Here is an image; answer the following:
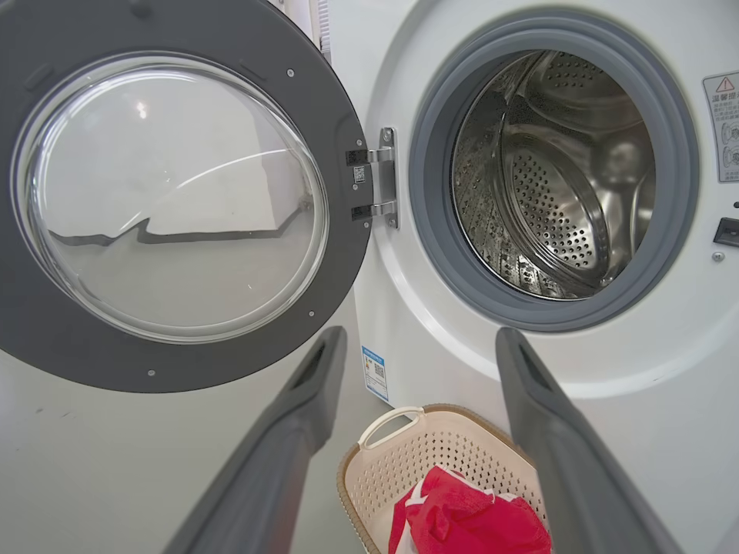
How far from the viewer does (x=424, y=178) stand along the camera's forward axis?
1.657 feet

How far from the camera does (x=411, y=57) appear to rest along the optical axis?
1.450ft

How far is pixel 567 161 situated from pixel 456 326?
38.2 centimetres

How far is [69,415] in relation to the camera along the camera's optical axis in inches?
31.17

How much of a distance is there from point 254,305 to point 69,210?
179 mm

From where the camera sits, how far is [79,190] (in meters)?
0.345

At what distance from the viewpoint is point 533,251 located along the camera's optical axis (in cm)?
74.4

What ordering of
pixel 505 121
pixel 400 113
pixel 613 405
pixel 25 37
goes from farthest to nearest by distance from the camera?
pixel 505 121 → pixel 400 113 → pixel 613 405 → pixel 25 37

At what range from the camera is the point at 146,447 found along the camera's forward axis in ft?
2.308

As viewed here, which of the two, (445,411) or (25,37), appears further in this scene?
(445,411)

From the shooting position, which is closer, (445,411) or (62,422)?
(445,411)

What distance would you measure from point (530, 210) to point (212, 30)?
0.600m

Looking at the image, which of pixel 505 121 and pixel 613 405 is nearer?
pixel 613 405

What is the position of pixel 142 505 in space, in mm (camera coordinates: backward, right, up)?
(-594, -347, -351)

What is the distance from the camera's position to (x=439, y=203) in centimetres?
53.7

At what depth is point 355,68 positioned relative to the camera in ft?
1.614

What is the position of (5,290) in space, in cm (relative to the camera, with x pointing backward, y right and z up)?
(-36.8, -33.9, -1.2)

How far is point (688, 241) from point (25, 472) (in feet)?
3.301

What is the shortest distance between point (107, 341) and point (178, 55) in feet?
0.997

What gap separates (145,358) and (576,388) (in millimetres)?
498

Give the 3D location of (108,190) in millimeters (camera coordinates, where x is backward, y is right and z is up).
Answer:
(-353, -233, 78)

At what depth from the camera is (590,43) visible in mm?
297

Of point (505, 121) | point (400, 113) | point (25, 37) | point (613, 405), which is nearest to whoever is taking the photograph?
point (25, 37)
